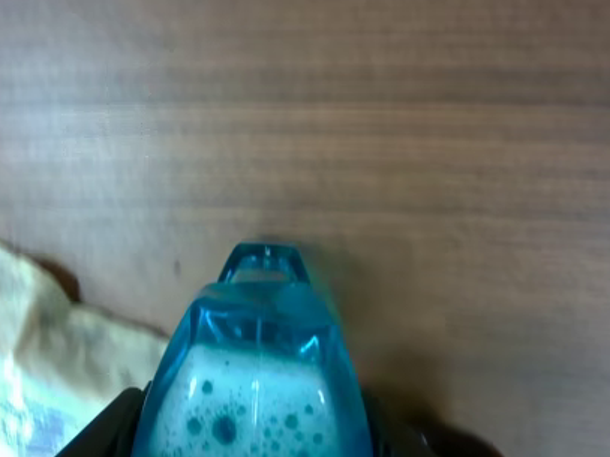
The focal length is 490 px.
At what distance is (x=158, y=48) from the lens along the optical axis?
19.5 cm

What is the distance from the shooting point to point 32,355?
0.180 m

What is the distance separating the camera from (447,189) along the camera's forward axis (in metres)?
0.193

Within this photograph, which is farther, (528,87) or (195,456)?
(528,87)

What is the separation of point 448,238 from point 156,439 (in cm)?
14.9

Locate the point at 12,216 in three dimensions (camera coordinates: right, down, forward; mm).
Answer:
(-133, -6, 206)

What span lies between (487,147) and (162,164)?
12.8 cm

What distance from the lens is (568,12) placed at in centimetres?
18.5

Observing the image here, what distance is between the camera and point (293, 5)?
0.625 feet

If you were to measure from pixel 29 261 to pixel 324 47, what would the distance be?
154mm

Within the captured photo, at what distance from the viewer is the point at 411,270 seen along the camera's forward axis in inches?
7.76

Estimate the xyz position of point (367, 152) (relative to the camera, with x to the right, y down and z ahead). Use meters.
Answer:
(0.024, -0.030, 0.194)

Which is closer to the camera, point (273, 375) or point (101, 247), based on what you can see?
point (273, 375)

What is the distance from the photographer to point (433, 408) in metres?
0.202

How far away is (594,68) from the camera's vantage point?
0.186 metres

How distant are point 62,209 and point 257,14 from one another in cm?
11.7

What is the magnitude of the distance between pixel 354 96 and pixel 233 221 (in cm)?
6.9

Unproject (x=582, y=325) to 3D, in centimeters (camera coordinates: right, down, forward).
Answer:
(10.4, 3.7, 19.5)

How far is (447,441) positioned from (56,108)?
0.214 m

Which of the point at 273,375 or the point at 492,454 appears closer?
the point at 273,375

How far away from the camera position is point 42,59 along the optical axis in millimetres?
199
